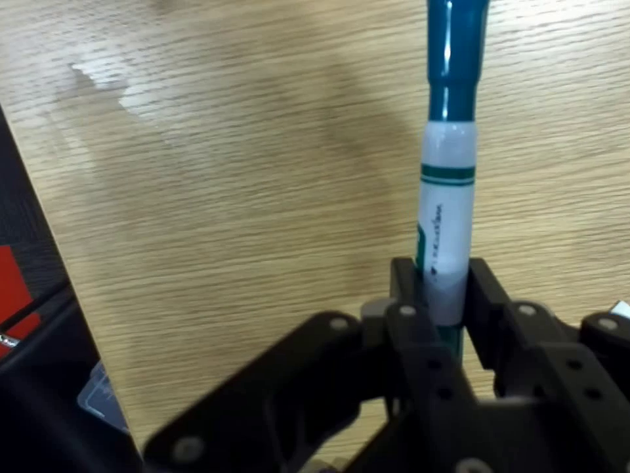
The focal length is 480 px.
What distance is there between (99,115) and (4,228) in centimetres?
102.0

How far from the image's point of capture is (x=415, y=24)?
0.285 m

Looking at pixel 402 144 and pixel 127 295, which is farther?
pixel 127 295

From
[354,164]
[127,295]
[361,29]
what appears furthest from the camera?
[127,295]

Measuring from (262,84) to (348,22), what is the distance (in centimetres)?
6.5

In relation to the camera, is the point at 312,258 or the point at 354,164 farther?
the point at 312,258

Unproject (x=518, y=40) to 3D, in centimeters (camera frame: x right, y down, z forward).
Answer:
(12.2, -11.8, 28.1)

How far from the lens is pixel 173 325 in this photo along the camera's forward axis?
1.231ft

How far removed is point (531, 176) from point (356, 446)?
26.2cm

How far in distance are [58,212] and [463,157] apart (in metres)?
0.309

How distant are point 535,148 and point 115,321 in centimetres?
32.6

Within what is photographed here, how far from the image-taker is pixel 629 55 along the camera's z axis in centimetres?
27.6

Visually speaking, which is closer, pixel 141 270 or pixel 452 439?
pixel 452 439

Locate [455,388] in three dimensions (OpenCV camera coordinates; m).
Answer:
(0.026, 0.029, 0.089)

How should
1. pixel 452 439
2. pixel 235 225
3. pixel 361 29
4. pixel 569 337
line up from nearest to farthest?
pixel 452 439
pixel 569 337
pixel 361 29
pixel 235 225

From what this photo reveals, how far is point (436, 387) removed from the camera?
0.089 metres

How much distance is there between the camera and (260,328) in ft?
1.206

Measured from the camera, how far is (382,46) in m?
0.291

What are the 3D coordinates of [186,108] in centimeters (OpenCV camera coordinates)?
(-8.2, -8.3, 31.8)

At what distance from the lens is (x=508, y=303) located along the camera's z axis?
0.129m

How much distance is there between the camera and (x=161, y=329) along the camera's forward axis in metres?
0.377

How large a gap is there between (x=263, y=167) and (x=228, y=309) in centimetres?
11.2

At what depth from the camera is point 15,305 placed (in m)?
1.239
